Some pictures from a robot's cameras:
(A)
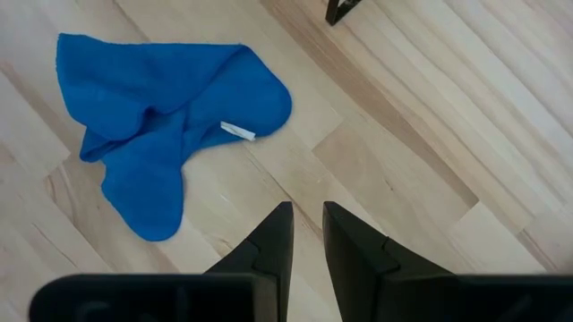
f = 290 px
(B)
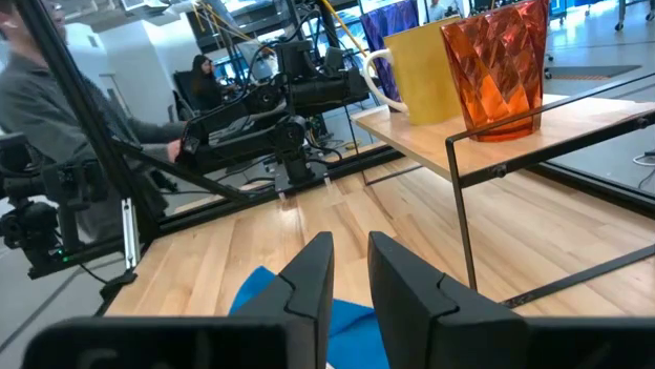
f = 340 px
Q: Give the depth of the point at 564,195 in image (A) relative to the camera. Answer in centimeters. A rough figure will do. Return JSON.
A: {"answer_cm": 29}
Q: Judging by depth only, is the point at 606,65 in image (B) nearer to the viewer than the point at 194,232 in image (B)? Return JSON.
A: {"answer": false}
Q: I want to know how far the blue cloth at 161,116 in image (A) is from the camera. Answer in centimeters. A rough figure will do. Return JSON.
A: {"answer_cm": 28}
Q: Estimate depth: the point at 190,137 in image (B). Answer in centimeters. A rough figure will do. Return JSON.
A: {"answer_cm": 75}
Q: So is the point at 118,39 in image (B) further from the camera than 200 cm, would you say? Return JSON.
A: {"answer": true}
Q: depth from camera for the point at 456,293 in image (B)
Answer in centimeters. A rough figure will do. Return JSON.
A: {"answer_cm": 6}
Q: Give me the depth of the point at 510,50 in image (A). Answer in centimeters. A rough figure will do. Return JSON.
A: {"answer_cm": 30}
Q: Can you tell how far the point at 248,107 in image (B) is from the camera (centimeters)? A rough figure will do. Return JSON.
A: {"answer_cm": 71}
